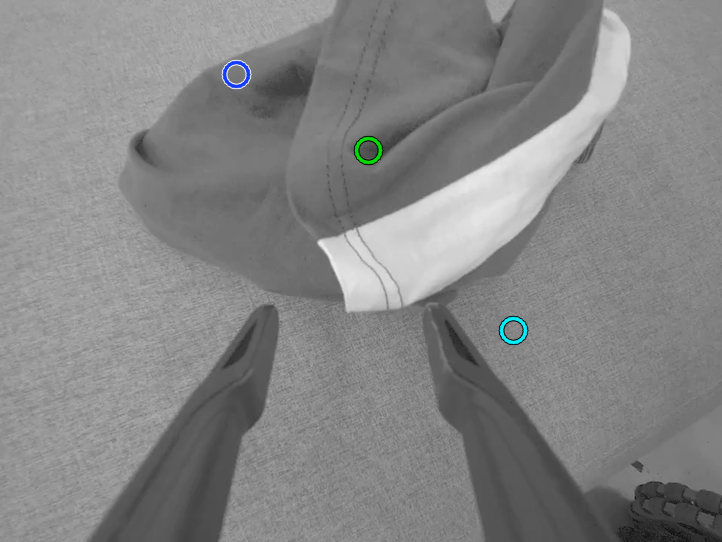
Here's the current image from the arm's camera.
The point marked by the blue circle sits 5 inches from the camera.
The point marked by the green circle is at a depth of 4 inches.
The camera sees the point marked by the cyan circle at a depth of 7 inches.
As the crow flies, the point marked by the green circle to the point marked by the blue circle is 3 inches.
